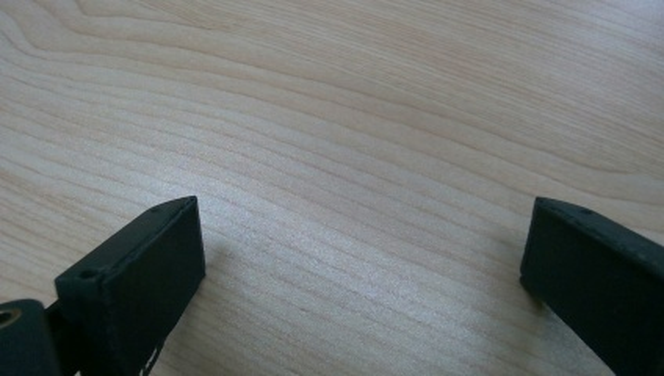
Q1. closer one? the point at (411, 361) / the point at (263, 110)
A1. point at (411, 361)

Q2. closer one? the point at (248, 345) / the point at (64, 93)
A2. point at (248, 345)

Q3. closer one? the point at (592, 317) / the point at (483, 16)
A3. point at (592, 317)

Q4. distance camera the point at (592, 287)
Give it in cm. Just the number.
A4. 6.6

